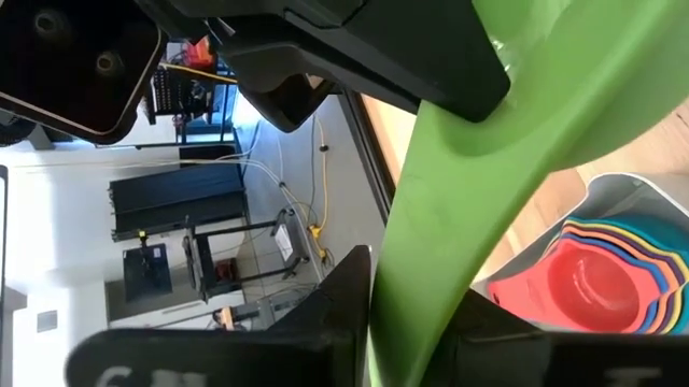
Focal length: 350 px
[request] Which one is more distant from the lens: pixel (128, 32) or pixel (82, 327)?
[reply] pixel (82, 327)
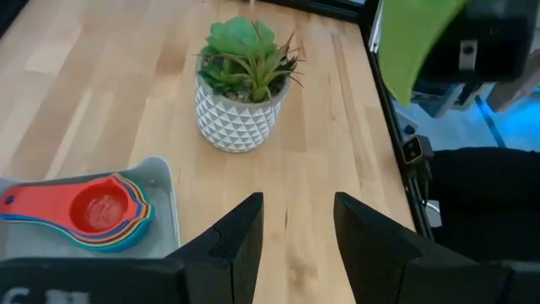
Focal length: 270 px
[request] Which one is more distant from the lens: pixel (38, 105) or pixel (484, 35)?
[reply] pixel (38, 105)
